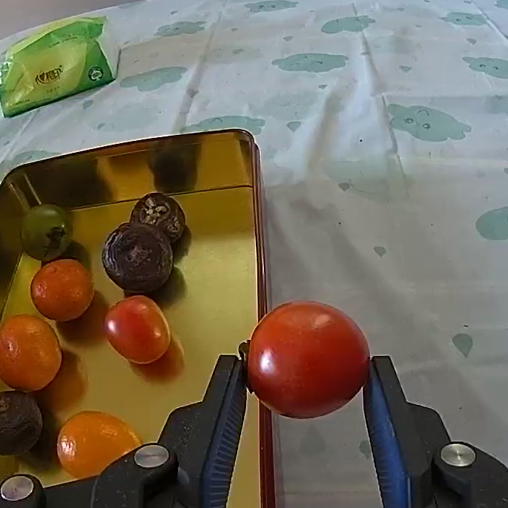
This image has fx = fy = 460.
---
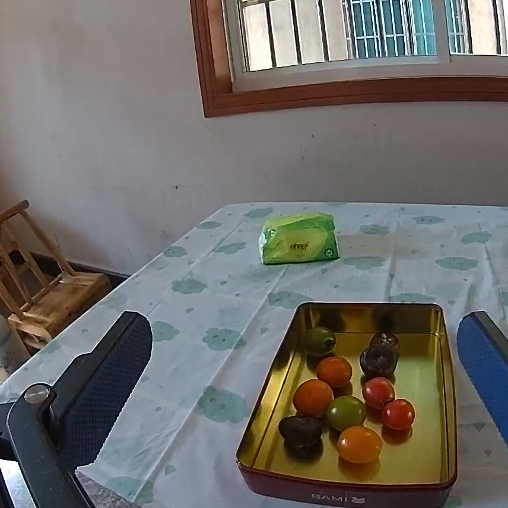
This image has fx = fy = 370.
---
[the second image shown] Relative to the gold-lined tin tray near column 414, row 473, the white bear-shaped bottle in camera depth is farther.
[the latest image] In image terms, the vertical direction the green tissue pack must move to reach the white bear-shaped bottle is down.
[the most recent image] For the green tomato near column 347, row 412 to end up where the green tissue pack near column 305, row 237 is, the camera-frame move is 1.5 inches left, 5.4 inches up and 12.9 inches forward.
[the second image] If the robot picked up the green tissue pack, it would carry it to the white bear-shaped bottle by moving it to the left in the frame.
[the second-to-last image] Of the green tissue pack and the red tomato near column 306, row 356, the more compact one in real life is the red tomato.
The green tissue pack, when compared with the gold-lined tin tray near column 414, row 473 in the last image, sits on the left.
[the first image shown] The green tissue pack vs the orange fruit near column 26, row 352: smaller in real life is the orange fruit.
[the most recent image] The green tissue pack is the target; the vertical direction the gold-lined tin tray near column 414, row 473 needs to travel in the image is up.
